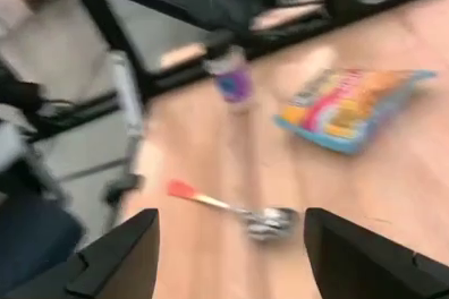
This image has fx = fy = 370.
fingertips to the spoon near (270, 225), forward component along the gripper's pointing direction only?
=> 0.199 meters ahead.
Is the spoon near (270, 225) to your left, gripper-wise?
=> No
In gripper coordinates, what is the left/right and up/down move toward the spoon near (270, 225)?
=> Go 0.058 meters right and 0.120 meters down.
